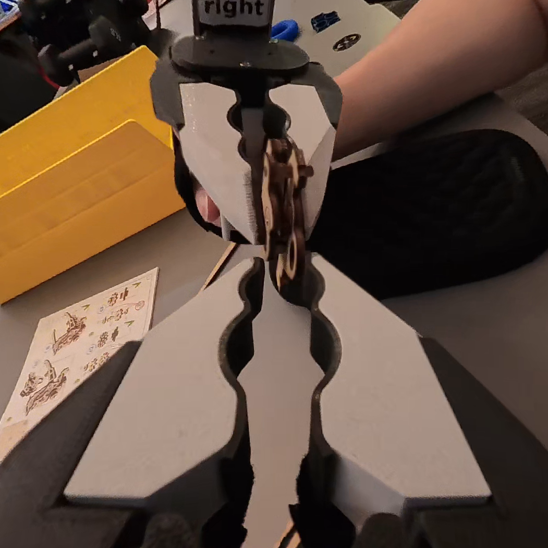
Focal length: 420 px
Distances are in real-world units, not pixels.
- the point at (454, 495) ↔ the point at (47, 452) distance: 6.6 cm.
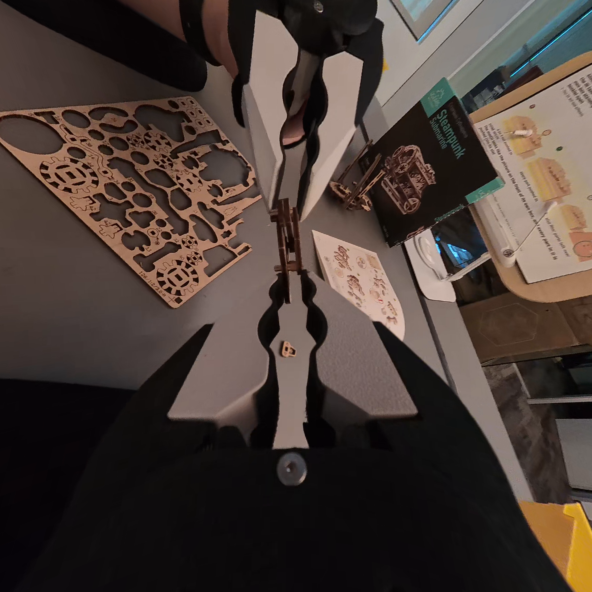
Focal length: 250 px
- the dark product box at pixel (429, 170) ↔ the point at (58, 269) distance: 46.1 cm.
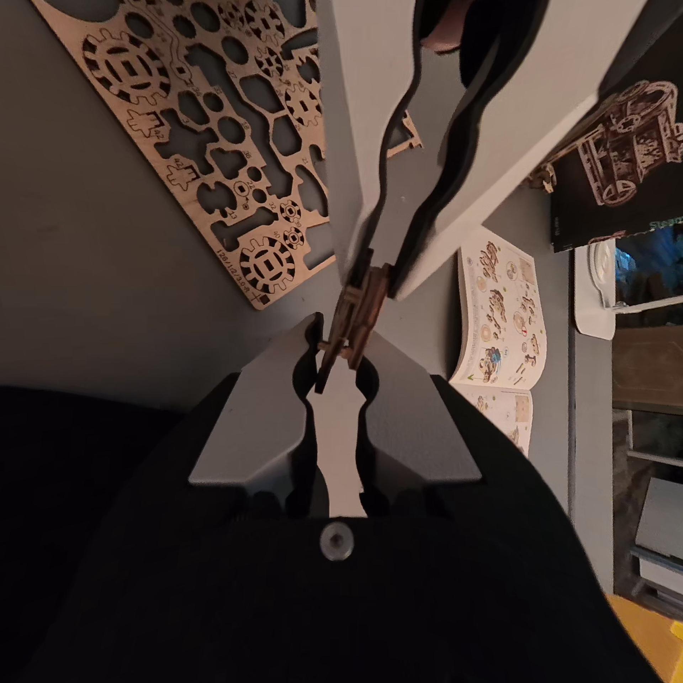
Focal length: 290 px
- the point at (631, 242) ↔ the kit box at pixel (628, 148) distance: 357.2 cm.
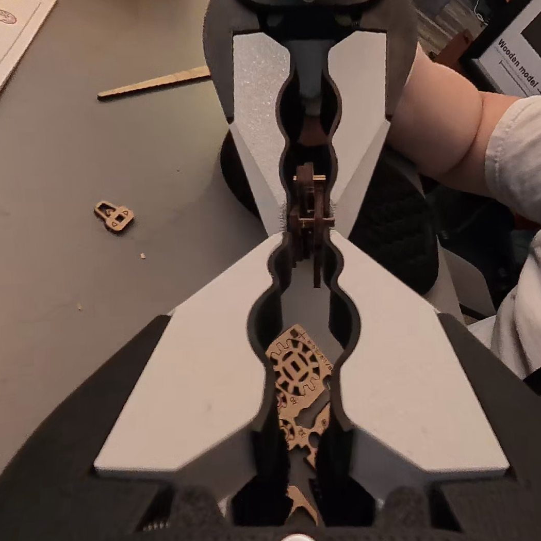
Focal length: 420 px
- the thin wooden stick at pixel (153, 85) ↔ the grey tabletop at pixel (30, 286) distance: 15.6 cm.
